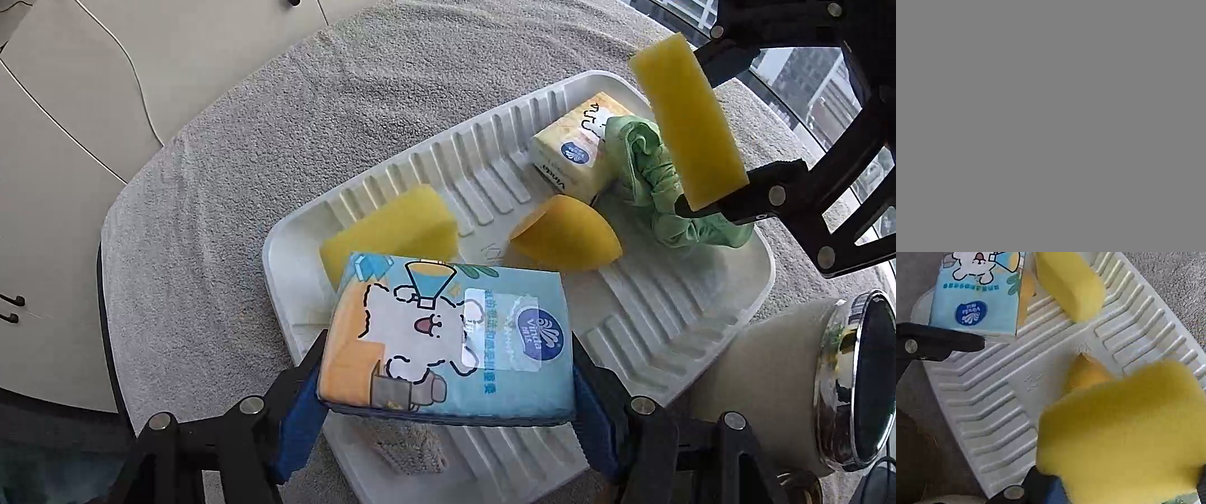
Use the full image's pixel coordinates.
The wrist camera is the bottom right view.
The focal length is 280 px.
The yellow sponge at (1128, 437) and the tissue pack at (979, 284): which is further from the camera?
[1] the yellow sponge
[2] the tissue pack

2

Which object, the spot at pixel (923, 288) or the spot at pixel (986, 406), has more distance to the camera?
[1] the spot at pixel (986, 406)
[2] the spot at pixel (923, 288)

2

Is the spot at pixel (1050, 304) farther from the camera than the spot at pixel (1183, 376)?
[1] No
[2] Yes

2

Camera distance of the spot at pixel (1056, 373)?
[1] 152 millimetres
[2] 66 millimetres
[3] 100 millimetres
[4] 231 millimetres

4

Checking: how far is the spot at pixel (964, 416) from my camera right now?
[1] 218 millimetres
[2] 101 millimetres

1

What's the range from the camera to the spot at pixel (970, 400)?
[1] 234 millimetres
[2] 469 millimetres
[3] 117 millimetres

1

